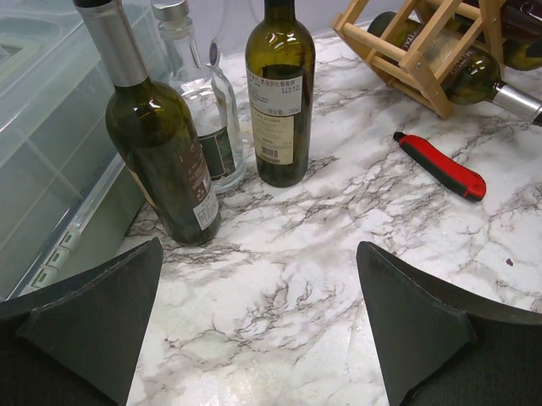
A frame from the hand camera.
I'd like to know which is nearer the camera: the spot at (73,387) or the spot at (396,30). spot at (73,387)
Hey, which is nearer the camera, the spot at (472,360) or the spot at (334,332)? spot at (472,360)
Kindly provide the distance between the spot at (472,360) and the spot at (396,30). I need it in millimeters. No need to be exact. 532
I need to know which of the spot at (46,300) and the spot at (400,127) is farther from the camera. spot at (400,127)
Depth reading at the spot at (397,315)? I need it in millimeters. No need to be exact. 103
